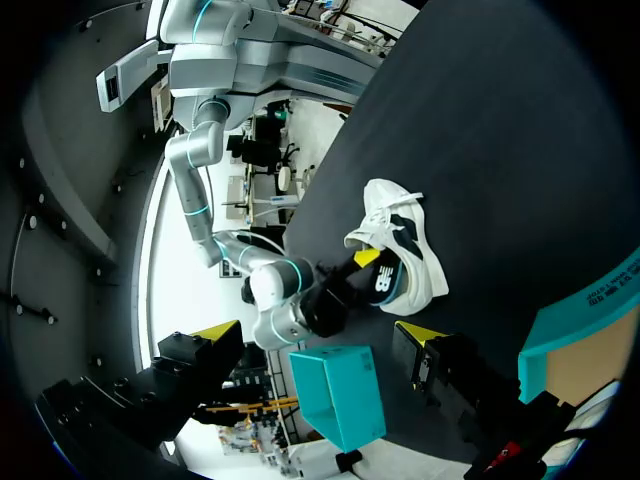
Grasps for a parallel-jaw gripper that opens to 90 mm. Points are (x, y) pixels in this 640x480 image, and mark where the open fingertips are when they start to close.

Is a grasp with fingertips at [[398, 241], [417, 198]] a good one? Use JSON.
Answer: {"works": false, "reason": "finger_hits_object"}

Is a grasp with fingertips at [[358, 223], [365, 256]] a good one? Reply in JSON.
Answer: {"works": true}

